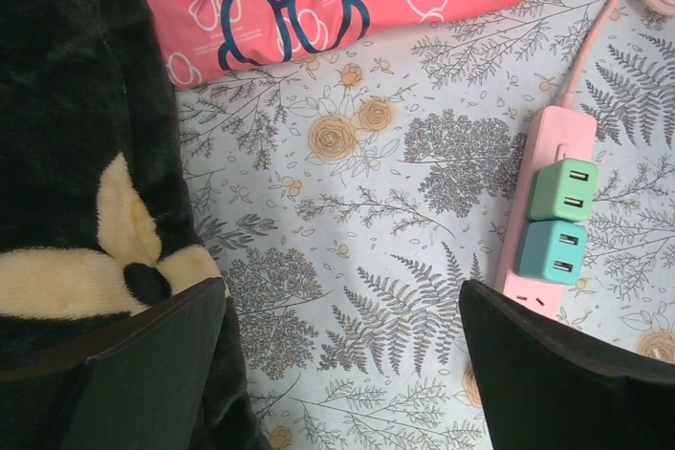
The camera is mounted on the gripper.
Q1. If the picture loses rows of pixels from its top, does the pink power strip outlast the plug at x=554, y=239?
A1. No

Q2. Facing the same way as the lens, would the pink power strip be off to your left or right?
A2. Right

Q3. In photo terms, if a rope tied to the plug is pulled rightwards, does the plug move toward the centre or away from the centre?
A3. Away from the centre

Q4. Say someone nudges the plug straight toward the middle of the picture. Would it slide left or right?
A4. Left

